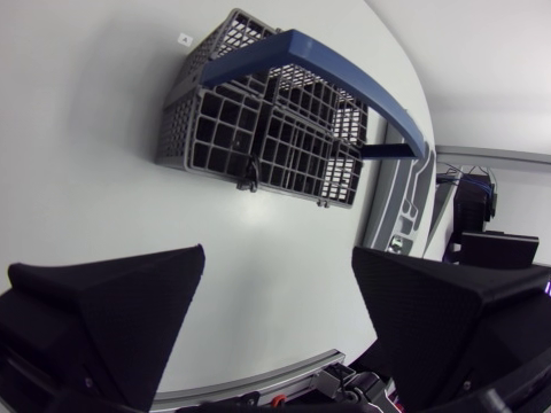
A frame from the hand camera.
Input: i need the depth for the spot at column 409, row 280
A rough figure will do. Answer in a sentence.
Output: It's about 7 centimeters away.
Input: How far does the camera sit from the basket @ column 265, row 126? A rough figure will do. Tell me briefly.
Output: About 22 centimeters.
Input: What's the distance from my viewpoint to the spot at column 450, row 141? A rough figure will do. Tell me briefly.
Output: 120 centimeters or so.
Input: Depth check: which is nearer the camera, the spot at column 356, row 69 or the spot at column 113, row 115? Answer in a sentence.
Output: The spot at column 356, row 69 is closer.
Input: At what distance from the camera does the spot at column 231, row 260 appear? A rough figure will do. Tell me briefly.
Output: Estimated at 36 centimeters.
Input: Guess how far the spot at column 409, row 283 is from the lens. A rough figure will do. Answer in a sentence.
Output: The depth is 7 centimeters.
